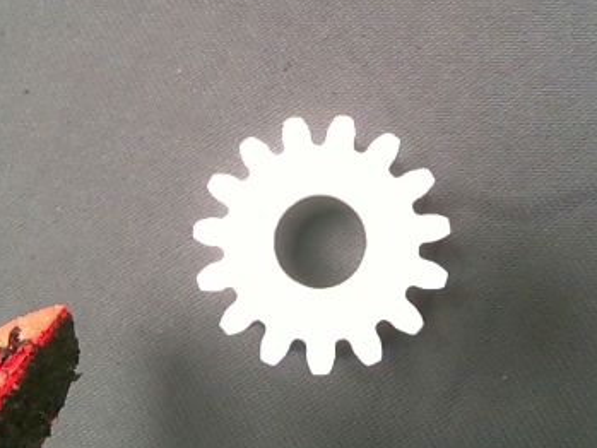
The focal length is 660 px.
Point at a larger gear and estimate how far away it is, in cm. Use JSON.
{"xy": [322, 317], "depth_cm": 11.0}
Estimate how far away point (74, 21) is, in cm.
14.4
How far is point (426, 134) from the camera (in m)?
0.132
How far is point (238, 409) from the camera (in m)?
0.127
